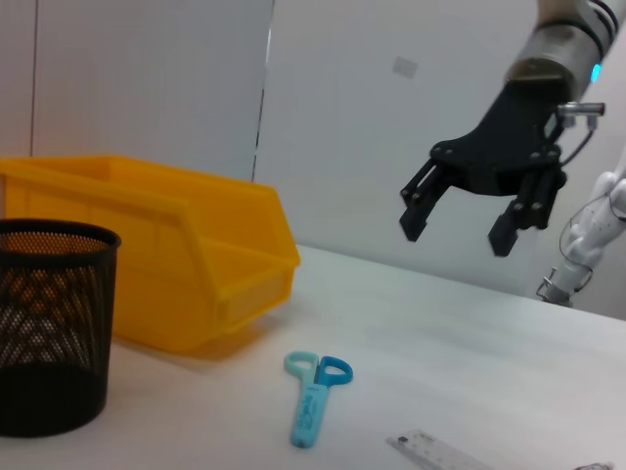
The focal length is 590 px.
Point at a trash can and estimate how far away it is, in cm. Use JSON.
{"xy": [57, 264], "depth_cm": 30.9}
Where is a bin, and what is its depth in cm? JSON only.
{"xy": [174, 284], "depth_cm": 43.0}
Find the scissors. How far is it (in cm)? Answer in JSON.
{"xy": [316, 382], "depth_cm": 43.2}
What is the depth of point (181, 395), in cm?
39.5
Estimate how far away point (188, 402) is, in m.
0.386
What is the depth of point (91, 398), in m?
0.350
